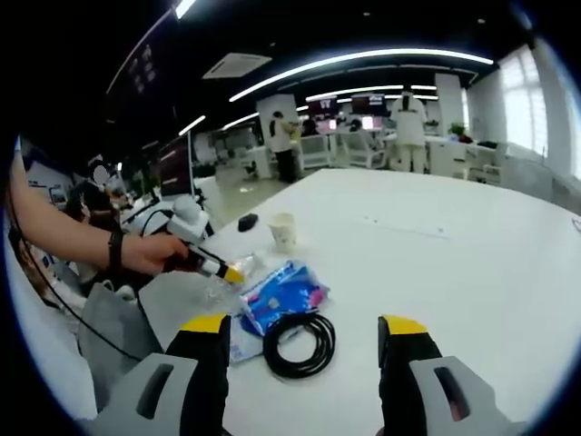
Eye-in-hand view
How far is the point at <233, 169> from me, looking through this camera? Somewhere near 471.4 cm.
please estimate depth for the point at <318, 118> It's roughly 330.2 cm from the lens.
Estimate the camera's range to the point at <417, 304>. 27.5 cm.
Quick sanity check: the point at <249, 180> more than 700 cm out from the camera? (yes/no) no
